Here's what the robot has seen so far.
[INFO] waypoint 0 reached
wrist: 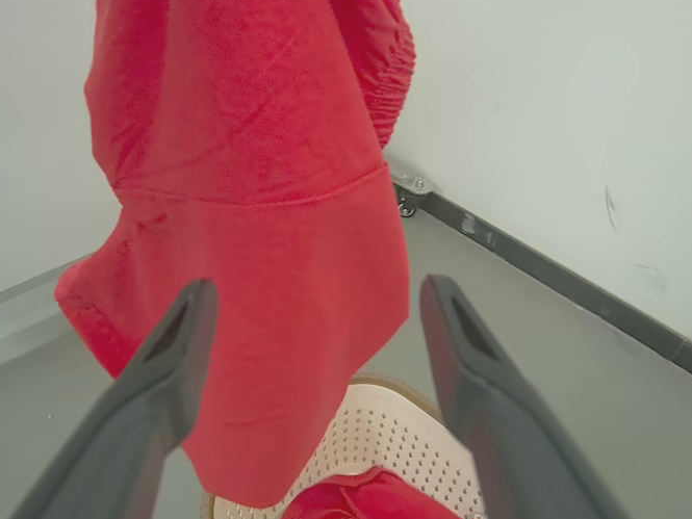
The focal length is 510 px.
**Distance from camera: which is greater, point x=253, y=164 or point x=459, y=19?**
Point x=459, y=19, I'd say.

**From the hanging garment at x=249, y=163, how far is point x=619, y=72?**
roughly 0.632 m

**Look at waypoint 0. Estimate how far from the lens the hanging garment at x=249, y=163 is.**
It's about 0.171 m away.

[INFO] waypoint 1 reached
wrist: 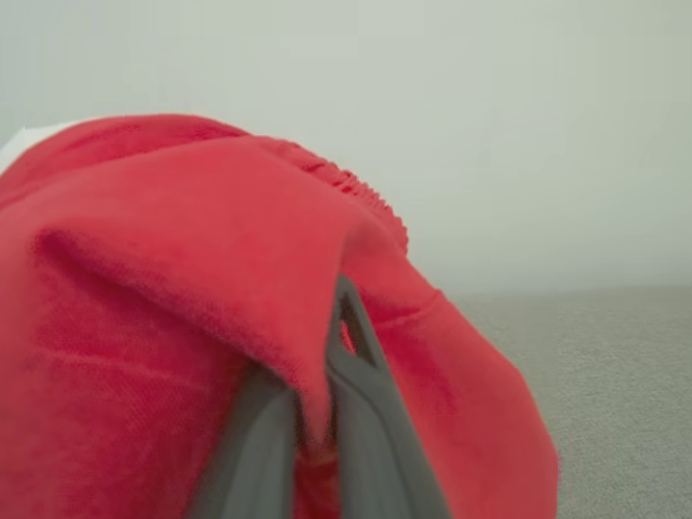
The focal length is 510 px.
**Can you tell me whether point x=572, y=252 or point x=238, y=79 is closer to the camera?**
Closer: point x=238, y=79

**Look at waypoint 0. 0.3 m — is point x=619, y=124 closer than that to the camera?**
Nope.

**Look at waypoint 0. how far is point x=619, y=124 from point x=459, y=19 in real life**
Roughly 0.271 m in a straight line.

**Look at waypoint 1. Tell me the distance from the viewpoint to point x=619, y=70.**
Maybe 0.728 m.

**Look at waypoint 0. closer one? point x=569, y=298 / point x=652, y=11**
Point x=652, y=11, I think.

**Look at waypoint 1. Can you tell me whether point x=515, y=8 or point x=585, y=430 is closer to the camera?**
Going with point x=585, y=430.

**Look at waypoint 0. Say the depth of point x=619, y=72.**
Its depth is about 0.654 m.

